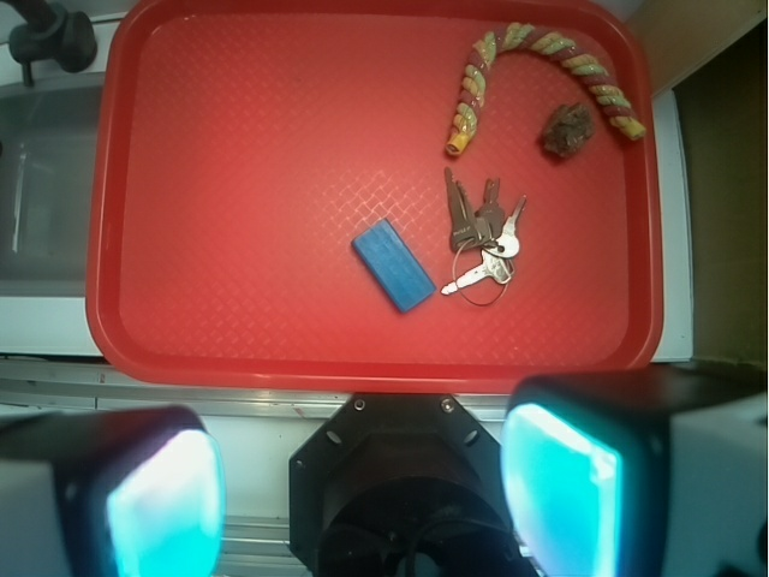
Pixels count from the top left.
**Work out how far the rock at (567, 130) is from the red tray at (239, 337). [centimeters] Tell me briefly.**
As the crow flies, the rock at (567, 130) to the red tray at (239, 337) is 27.8 centimeters.

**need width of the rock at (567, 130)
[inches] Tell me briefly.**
The span of the rock at (567, 130) from edge to edge is 1.5 inches.

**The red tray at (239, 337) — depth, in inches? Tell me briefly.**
Along the camera's viewing axis, the red tray at (239, 337) is 11.3 inches out.

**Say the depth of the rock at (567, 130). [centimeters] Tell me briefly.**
Looking through the camera, the rock at (567, 130) is about 27.3 centimeters away.

